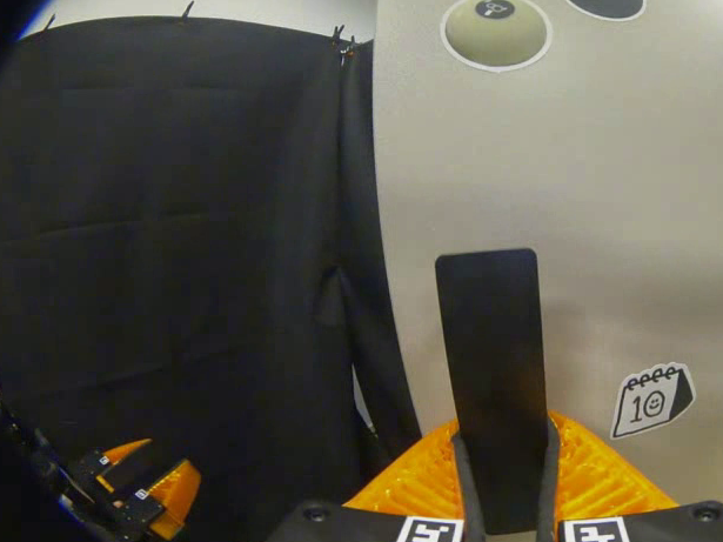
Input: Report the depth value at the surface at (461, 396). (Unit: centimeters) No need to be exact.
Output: Approximately 11 cm
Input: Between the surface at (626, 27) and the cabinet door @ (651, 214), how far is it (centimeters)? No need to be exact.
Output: Approximately 10 cm
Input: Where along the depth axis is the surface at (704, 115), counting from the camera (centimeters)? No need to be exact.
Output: Approximately 10 cm
